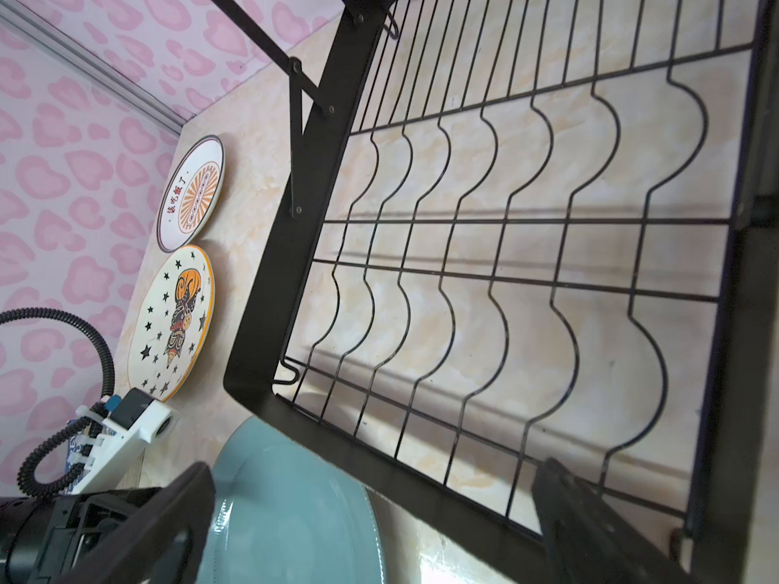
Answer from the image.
With the teal-grey plate @ (292, 526) as the goal, is the required motion of the dish rack @ (516, 282) to the left or to the right in the image?
(A) right (B) left
B

Gripper should close in on the teal-grey plate @ (292, 526). Down or up in the image?
(A) down (B) up
A

Image-space vertical direction needed to move the teal-grey plate @ (292, 526) onto the dish rack @ (516, 282): up or down?
(A) up (B) down
A

